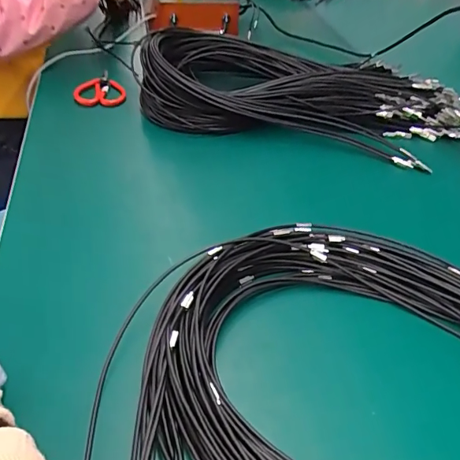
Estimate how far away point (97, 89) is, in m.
0.74
